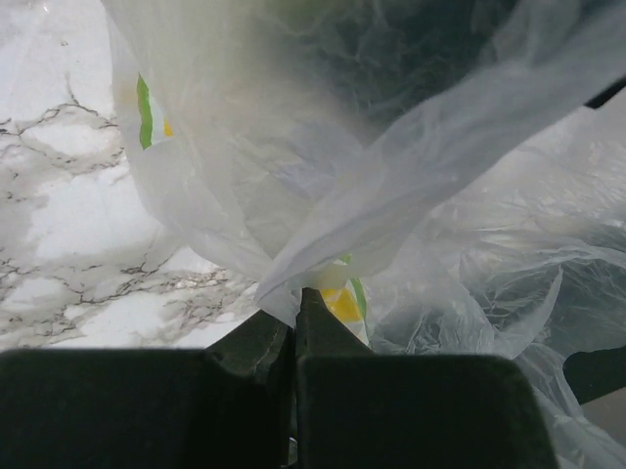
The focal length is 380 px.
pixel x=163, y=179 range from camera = 10 inches
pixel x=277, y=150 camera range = 10 inches
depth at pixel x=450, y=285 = 11 inches
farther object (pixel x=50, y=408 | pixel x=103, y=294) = pixel x=103, y=294
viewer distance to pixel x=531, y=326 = 11 inches
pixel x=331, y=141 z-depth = 10 inches
